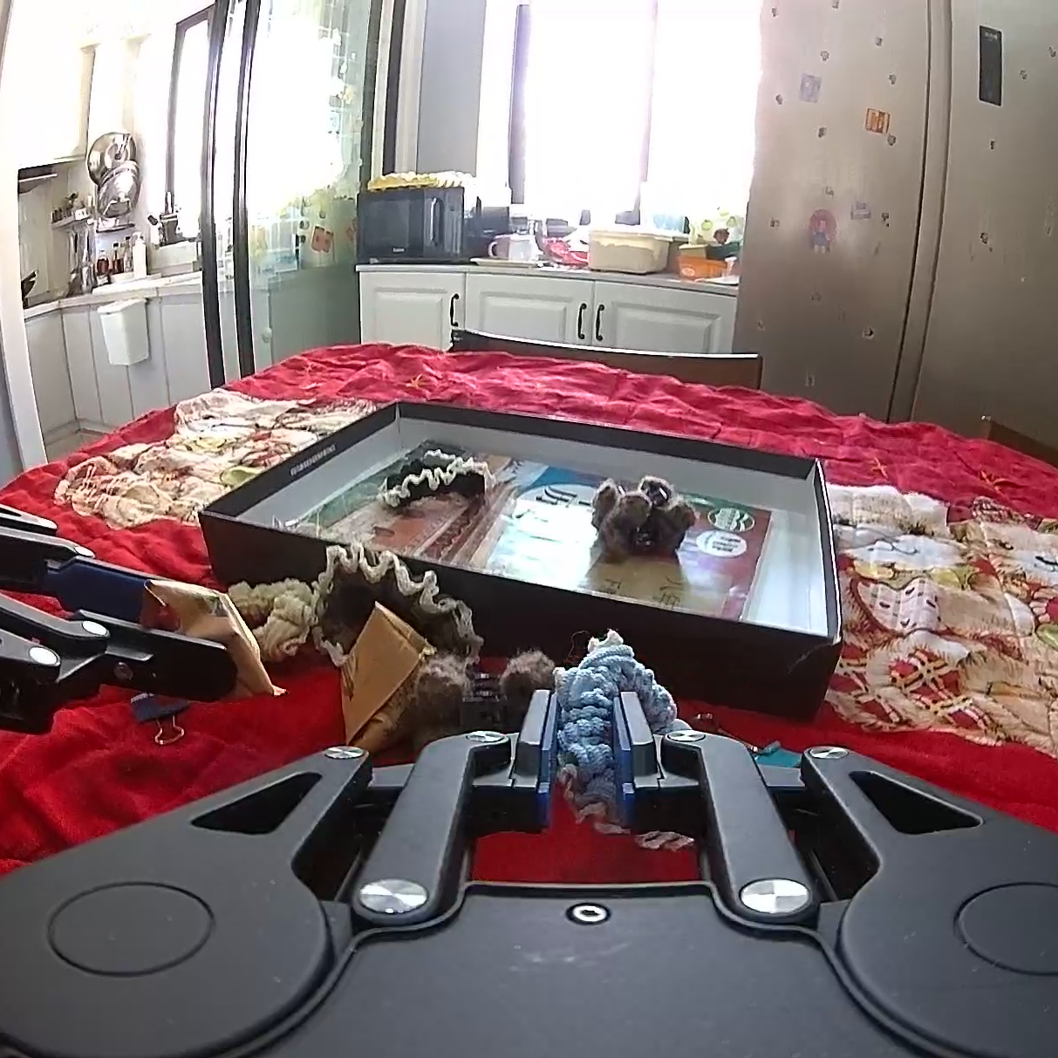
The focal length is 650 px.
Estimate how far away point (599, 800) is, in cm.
12.6
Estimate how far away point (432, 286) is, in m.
2.02
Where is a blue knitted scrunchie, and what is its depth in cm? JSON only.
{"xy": [588, 691], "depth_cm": 14.5}
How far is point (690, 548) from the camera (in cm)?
36.6
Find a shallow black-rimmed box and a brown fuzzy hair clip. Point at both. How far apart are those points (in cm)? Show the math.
Shallow black-rimmed box: pixel (772, 659), depth ≈ 24.3 cm
Brown fuzzy hair clip: pixel (645, 522), depth ≈ 35.1 cm
Difference in the image plane ≈ 7.0 cm
Depth difference = 35.1 - 24.3 = 10.8 cm
Straight-line distance = √(difference in the image plane² + depth difference²) = √(7.0² + 10.8²) = 12.9 cm
